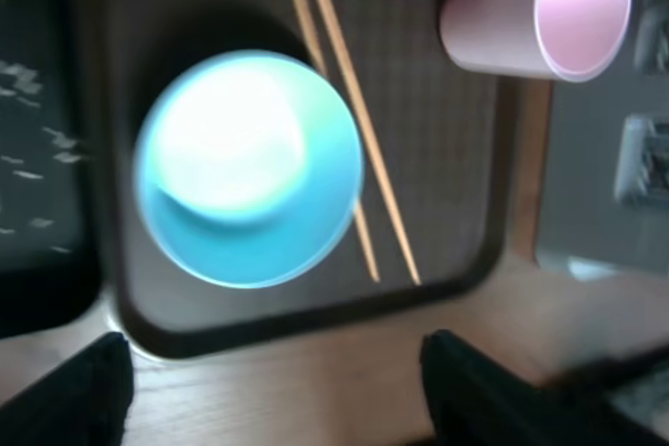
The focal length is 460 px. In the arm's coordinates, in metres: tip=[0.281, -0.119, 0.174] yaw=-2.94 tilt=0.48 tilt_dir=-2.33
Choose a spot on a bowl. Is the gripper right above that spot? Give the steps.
Bowl: at (247, 234)
Spot straight below the gripper: (157, 210)
Offset right in the image ≈ 0.058 m
Offset up in the image ≈ -0.026 m
Image right, in the arm's axes = (cos(yaw), sin(yaw)) = (cos(-2.94), sin(-2.94)) = (-0.980, -0.200)
Image up, in the arm's axes = (-sin(yaw), cos(yaw)) = (0.200, -0.980)
Move = offset right × image right + offset up × image up = 0.058 × (-0.980, -0.200) + (-0.026) × (0.200, -0.980) = (-0.062, 0.014) m
Goal = tip + move = (0.281, -0.119) + (-0.062, 0.014) = (0.219, -0.105) m
Distance to move = √((-0.062)² + 0.014²) = 0.064 m
Lined up (within 0.02 m)? 0.064 ≥ 0.02, so no
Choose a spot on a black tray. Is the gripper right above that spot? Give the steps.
Black tray: at (444, 109)
Spot straight below the gripper: (157, 210)
Offset right in the image ≈ 0.210 m
Offset up in the image ≈ 0.051 m
Image right, in the arm's axes = (cos(yaw), sin(yaw)) = (cos(-2.94), sin(-2.94)) = (-0.980, -0.200)
Image up, in the arm's axes = (-sin(yaw), cos(yaw)) = (0.200, -0.980)
Move = offset right × image right + offset up × image up = 0.210 × (-0.980, -0.200) + 0.051 × (0.200, -0.980) = (-0.196, -0.092) m
Goal = tip + move = (0.281, -0.119) + (-0.196, -0.092) = (0.085, -0.211) m
Distance to move = √((-0.196)² + (-0.092)²) = 0.217 m
Lined up (within 0.02 m)? 0.217 ≥ 0.02, so no
